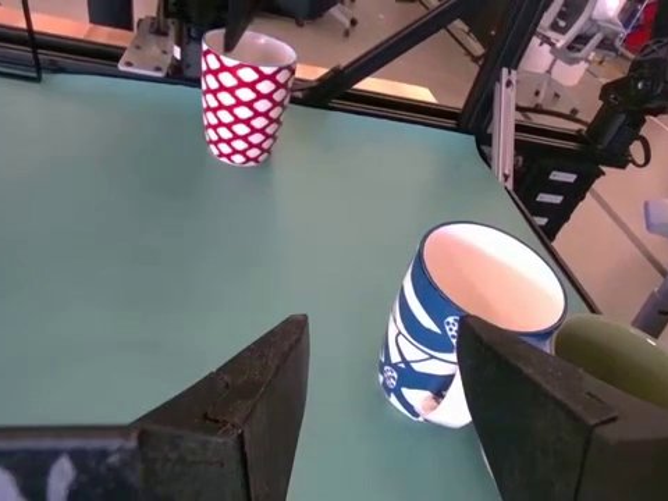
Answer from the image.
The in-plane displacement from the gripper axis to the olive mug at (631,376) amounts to 15.7 cm right and 10.0 cm down.
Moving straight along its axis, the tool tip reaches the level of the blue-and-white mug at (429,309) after 10.8 cm.
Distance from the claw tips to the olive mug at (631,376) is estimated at 22.5 cm.
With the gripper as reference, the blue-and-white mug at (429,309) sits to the right.
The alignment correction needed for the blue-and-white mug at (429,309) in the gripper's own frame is 3.3 cm right and 4.8 cm down.
